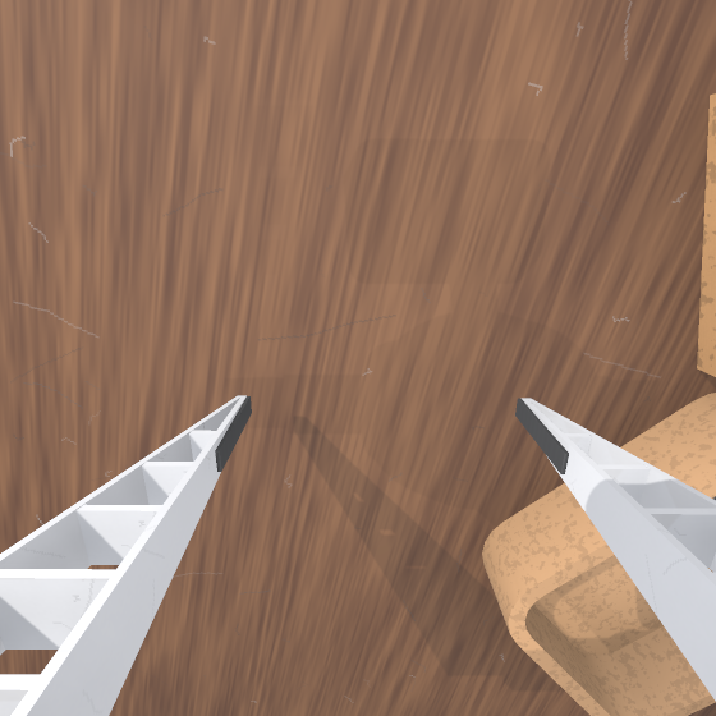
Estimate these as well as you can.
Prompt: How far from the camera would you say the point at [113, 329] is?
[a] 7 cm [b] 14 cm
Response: [b]

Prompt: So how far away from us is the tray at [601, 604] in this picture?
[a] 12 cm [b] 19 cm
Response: [b]

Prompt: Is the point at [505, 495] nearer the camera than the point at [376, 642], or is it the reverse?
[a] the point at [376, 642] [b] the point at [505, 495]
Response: [b]

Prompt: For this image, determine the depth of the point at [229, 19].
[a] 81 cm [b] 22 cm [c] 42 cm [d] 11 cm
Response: [d]

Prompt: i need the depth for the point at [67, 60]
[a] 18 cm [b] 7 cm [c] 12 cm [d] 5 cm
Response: [c]

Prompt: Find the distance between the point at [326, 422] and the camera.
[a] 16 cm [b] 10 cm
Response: [a]

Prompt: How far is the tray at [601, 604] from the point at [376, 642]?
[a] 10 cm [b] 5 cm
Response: [a]

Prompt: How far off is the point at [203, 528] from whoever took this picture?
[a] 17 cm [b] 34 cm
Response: [a]

